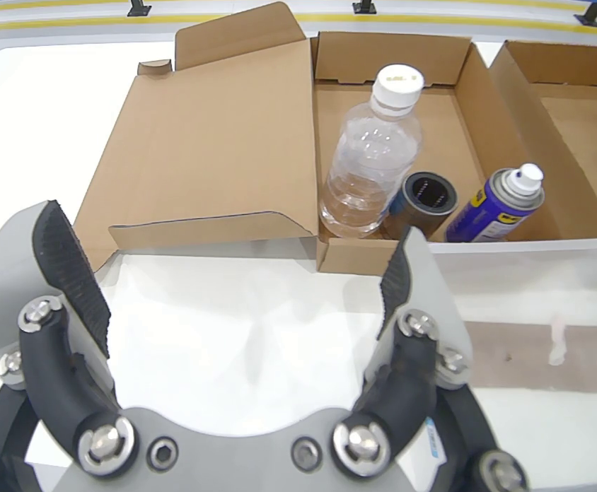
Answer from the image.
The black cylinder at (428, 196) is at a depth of 34 centimetres.
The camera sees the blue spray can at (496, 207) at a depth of 31 centimetres.
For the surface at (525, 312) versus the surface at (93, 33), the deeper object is the surface at (93, 33).
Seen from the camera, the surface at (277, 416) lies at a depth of 30 centimetres.
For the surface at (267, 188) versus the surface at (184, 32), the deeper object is the surface at (184, 32).
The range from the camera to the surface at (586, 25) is 218 centimetres.
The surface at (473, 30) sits 204 centimetres from the camera.
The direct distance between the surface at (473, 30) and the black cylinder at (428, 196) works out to 231 centimetres.
